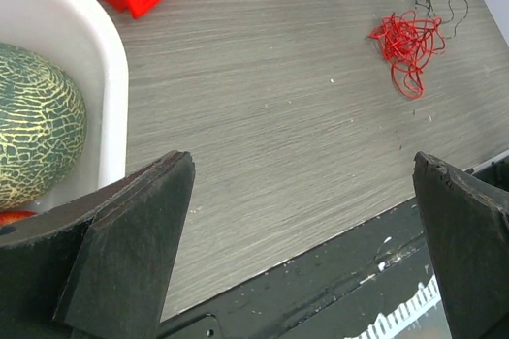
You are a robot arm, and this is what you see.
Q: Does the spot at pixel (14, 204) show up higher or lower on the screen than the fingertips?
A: lower
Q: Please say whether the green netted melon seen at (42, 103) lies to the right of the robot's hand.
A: no
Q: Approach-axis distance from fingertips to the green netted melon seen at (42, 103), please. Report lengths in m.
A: ~0.083 meters
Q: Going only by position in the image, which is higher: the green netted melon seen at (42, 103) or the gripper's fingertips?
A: the green netted melon seen at (42, 103)
